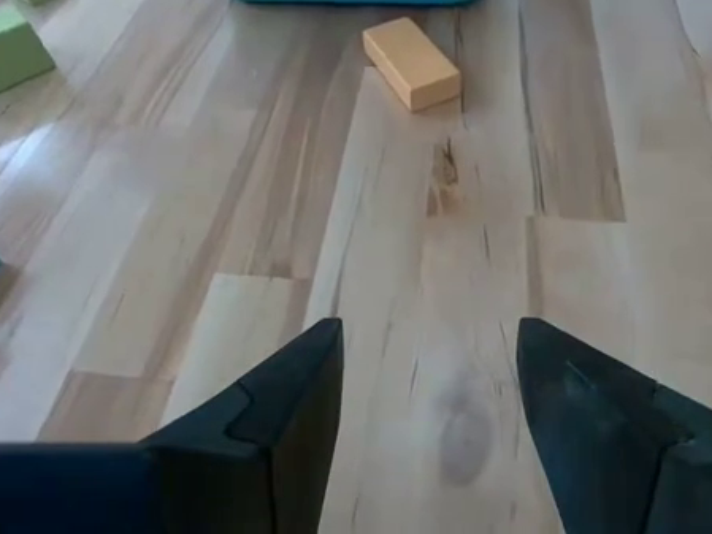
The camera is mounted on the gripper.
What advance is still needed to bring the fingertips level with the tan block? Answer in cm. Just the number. 19.5
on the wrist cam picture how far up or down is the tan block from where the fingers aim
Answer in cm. up 5.8
